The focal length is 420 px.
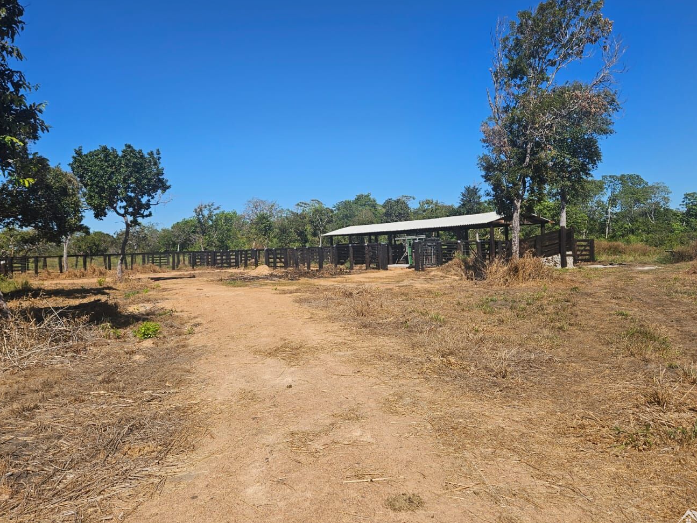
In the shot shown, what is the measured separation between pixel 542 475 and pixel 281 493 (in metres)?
1.98

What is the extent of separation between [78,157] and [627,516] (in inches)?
1008

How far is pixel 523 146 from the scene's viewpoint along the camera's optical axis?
70.6ft

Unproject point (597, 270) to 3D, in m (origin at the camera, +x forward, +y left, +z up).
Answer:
(20.26, -11.67, -0.42)

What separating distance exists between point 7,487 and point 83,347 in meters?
4.67

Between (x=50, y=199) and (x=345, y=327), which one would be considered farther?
(x=50, y=199)

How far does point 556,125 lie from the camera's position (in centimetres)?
2112

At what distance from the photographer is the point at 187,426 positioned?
4.35 metres

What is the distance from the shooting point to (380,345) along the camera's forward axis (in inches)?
299

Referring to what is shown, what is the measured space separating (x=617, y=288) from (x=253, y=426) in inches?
524

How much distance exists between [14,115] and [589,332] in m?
11.0

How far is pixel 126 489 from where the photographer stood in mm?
3166

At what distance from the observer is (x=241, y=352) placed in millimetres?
7469

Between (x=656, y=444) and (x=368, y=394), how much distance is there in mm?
2779

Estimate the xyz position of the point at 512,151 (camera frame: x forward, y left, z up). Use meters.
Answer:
(21.42, -8.27, 5.58)

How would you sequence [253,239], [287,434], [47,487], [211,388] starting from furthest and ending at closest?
[253,239] > [211,388] > [287,434] > [47,487]

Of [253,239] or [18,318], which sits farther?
[253,239]

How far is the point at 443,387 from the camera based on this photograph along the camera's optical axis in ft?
17.6

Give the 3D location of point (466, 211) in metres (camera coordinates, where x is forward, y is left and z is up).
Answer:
(68.70, -19.12, 8.13)

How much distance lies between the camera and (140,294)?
17151 millimetres

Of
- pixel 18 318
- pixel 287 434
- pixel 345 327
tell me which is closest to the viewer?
pixel 287 434

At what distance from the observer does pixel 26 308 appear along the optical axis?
30.2 feet

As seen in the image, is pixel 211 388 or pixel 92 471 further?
pixel 211 388
